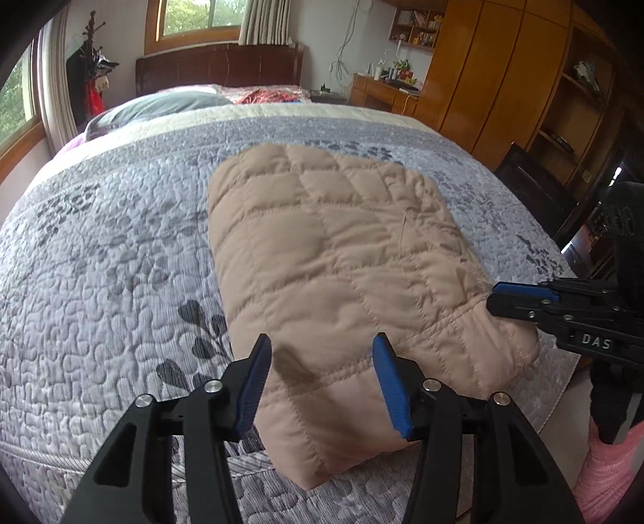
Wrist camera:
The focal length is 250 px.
(1) Along the optical axis, what's the offset from the point at (421, 175) to the point at (279, 134) in inches? Leave out the unit.
Solution: 7.7
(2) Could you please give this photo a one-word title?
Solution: Bedroom
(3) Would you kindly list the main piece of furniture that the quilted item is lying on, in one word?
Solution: Bed
(4) What distance is the point at pixel (161, 107) from the camera at in inches? Leave out the unit.
Solution: 26.2
(5) Tell me whether the bed at pixel (121, 250) is closer to the camera than the point at (350, 406).
Solution: No.
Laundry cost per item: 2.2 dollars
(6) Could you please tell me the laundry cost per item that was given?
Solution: The laundry cost given is 2.2 dollars per item.
(7) Is the point at (393, 206) nearer the camera than the point at (479, 291) is?
Solution: No.
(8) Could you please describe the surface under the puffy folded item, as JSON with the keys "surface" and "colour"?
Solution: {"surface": "quilted bedspread", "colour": "grey"}
